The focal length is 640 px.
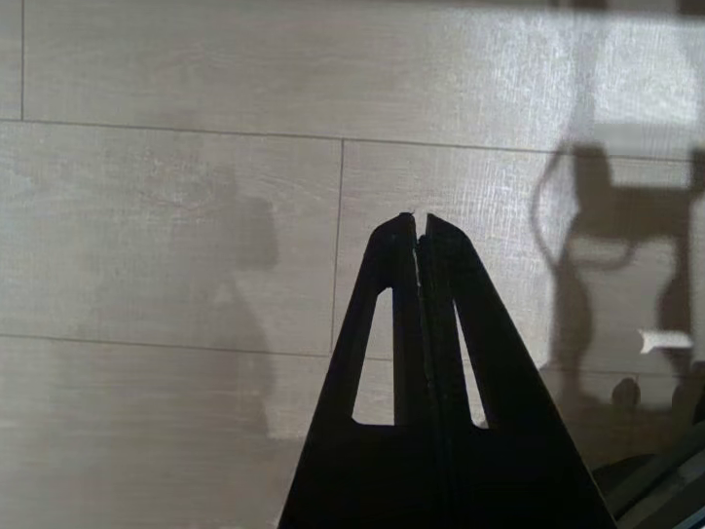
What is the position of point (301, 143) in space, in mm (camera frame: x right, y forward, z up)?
(-45, 578, 110)

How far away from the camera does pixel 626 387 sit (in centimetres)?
59.3

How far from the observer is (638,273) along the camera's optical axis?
22.85 inches

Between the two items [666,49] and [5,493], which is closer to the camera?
[666,49]

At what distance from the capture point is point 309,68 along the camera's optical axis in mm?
570

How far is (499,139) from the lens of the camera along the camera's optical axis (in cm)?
57.1

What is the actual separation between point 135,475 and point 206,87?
378 mm

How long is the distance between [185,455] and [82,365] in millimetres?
131

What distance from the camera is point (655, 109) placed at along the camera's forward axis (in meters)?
0.563

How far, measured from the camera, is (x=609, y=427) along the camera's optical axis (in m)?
0.598

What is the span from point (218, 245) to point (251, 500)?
0.249 meters

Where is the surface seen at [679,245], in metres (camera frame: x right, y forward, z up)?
(0.302, 0.576, 0.017)

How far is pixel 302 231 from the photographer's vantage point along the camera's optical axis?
58.7 cm

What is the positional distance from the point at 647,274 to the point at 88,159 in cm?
52.7

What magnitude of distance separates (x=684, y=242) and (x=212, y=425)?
1.555 feet

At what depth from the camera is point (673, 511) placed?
36.8cm

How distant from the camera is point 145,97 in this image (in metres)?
0.578

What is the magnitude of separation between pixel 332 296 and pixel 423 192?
128 mm

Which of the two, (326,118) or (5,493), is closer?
(326,118)

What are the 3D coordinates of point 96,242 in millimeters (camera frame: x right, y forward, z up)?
(-237, 594, 21)
